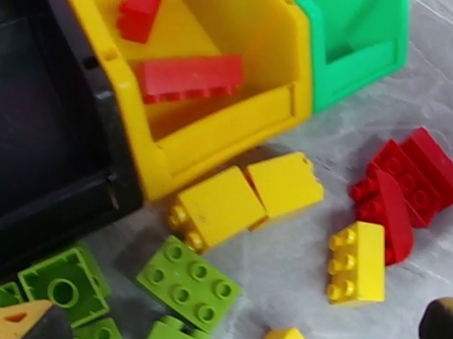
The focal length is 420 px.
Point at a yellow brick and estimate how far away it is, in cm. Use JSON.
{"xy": [214, 210], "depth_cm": 21.2}
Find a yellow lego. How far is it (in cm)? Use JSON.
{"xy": [356, 268], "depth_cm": 22.4}
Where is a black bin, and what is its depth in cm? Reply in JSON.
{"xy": [1, 151], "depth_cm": 21.2}
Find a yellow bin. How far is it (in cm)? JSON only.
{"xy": [222, 7], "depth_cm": 27.9}
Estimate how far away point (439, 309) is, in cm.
8.2
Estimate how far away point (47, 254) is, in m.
0.179
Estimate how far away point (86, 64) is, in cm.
17.7
